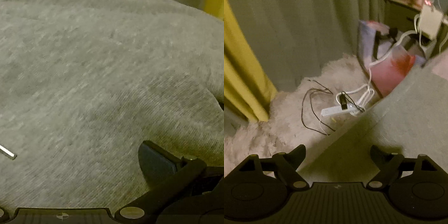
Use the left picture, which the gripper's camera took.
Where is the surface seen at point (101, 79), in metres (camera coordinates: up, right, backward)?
(0.024, -0.008, -0.177)

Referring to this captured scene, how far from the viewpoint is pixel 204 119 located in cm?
16.8

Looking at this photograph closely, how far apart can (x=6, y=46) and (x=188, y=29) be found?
0.693 ft

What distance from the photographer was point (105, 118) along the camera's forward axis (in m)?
0.159

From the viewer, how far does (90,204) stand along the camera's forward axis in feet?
0.394

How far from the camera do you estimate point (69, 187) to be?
124 millimetres

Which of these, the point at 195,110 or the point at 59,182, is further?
the point at 195,110

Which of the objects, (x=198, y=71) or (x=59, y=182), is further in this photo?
(x=198, y=71)

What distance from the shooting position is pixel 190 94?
17.1 centimetres

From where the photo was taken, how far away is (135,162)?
0.468 ft

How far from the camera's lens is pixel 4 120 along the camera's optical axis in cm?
14.3

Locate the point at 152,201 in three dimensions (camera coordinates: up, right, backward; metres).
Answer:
(-0.029, 0.014, -0.074)

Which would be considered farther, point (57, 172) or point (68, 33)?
point (68, 33)

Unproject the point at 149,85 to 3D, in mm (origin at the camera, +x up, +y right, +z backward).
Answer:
(19, 28, -173)

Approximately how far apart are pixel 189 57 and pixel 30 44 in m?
0.134

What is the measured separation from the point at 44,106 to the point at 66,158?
4.3 centimetres

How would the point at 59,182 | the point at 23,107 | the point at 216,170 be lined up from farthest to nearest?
the point at 23,107
the point at 59,182
the point at 216,170

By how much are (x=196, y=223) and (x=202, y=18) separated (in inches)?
12.86

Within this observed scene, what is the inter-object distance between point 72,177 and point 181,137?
2.98 inches

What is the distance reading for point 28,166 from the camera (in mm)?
127

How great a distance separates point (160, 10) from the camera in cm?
30.0

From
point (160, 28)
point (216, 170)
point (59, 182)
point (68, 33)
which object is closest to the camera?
point (216, 170)

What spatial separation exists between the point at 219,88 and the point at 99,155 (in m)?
0.110
